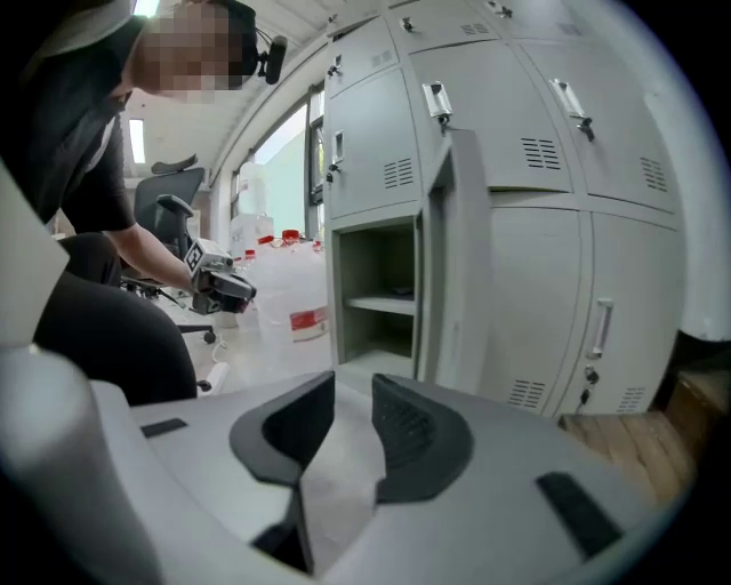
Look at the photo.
**dist the spot at pixel [231, 234] to the spot at pixel [242, 282] (millimetres)?**
1384

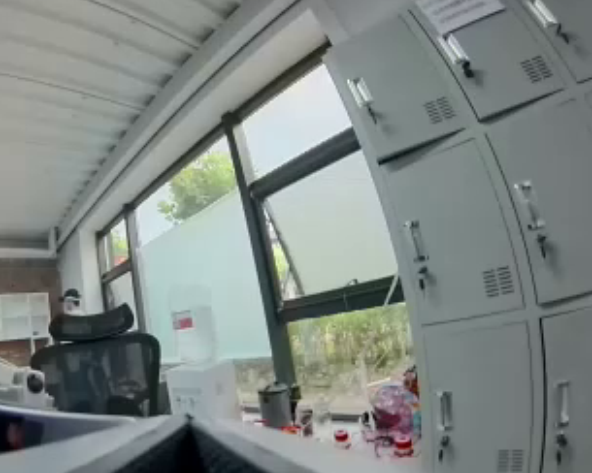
**dist the spot at pixel [30, 262] to the spot at pixel [387, 448] (millimetres)?**
4836

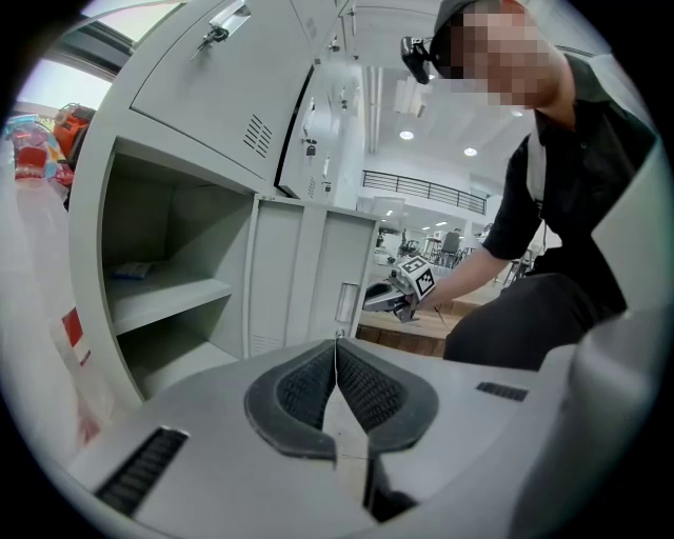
**dist the spot at pixel [358, 163] to the spot at pixel [473, 279] (millimetres)?**
1274

